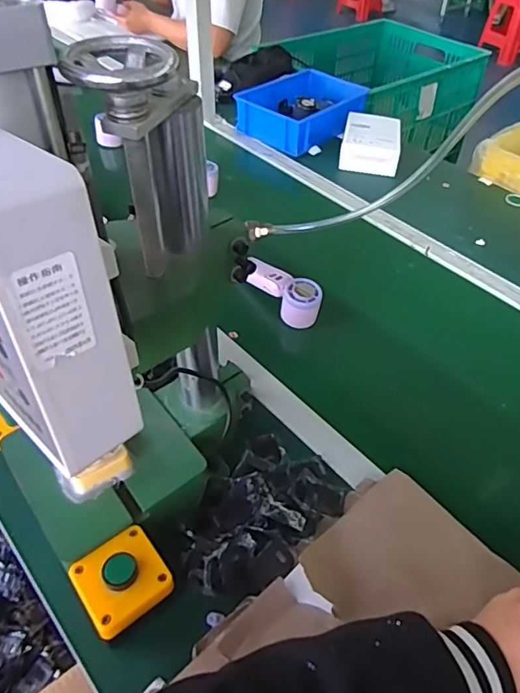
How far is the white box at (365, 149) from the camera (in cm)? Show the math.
Edge pixels: (375, 115), (367, 174)
Actual size ≈ 13.4 cm
Apparent size = √((375 - 367)² + (174 - 115)²) = 60 px
Focal length ≈ 510 px
Distance from the camera = focal length · actual size / apparent size = 510 · 13.4 / 60 = 113.9 cm
